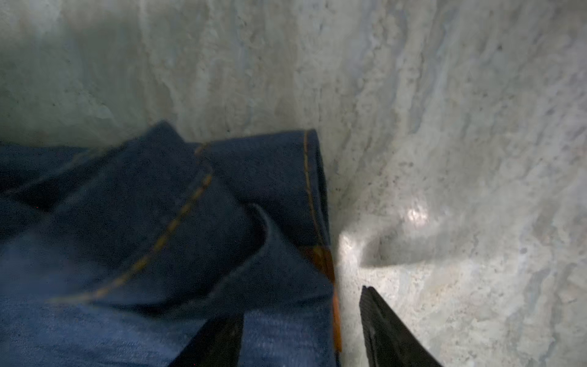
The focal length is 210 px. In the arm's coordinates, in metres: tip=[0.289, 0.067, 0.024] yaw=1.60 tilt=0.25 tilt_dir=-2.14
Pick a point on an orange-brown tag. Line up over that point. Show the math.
Orange-brown tag: at (323, 257)
Spot straight below the gripper: (306, 267)
Offset right in the image ~ 0.010 m
Offset up in the image ~ 0.017 m
Image right, in the arm's axes = (cos(yaw), sin(yaw)) = (cos(1.60), sin(1.60)) = (-0.029, 1.000)
Image up, in the arm's axes = (-sin(yaw), cos(yaw)) = (-1.000, -0.029)
Move = offset right * image right + offset up * image up = 0.010 * (-0.029, 1.000) + 0.017 * (-1.000, -0.029) = (-0.017, 0.010) m
Target = tip + move = (0.289, 0.067) + (-0.017, 0.010) = (0.272, 0.077) m
Distance to move = sqrt((-0.017)**2 + 0.010**2) = 0.01972 m
Lined up already (within 0.02 m)? 0.01972 < 0.02, so yes
